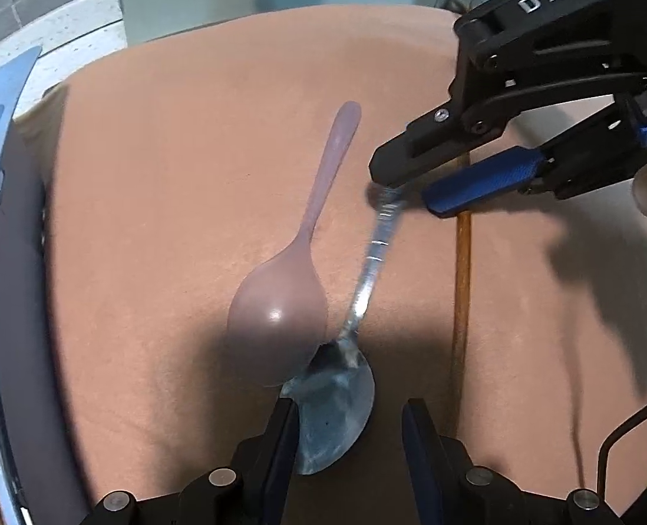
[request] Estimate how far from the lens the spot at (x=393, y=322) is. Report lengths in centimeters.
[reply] 14.2 centimeters
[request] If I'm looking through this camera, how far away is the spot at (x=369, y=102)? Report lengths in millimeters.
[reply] 196 millimeters
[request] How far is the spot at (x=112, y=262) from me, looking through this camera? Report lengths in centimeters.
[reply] 14.6 centimeters
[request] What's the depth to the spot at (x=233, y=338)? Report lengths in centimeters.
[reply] 13.4 centimeters
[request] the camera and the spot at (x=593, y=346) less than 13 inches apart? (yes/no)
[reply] Yes
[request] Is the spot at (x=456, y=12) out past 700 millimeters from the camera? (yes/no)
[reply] No
